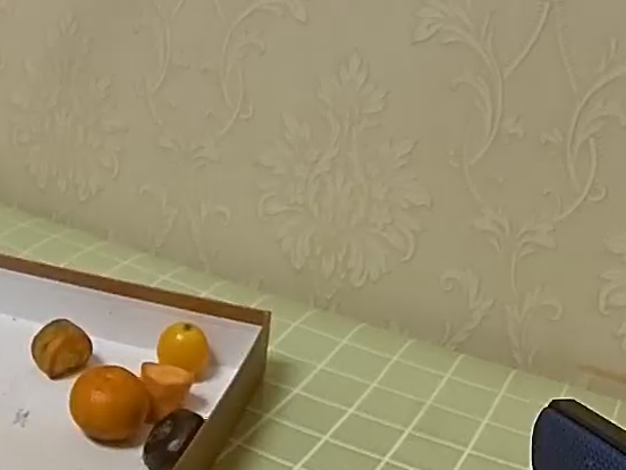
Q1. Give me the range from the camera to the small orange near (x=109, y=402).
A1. That's 43.3cm.

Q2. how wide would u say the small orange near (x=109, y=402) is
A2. Best guess: 4.3cm.

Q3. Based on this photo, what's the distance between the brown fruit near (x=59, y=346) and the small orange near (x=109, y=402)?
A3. That's roughly 7.6cm.

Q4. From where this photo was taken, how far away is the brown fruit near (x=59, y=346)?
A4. Roughly 49.4cm from the viewpoint.

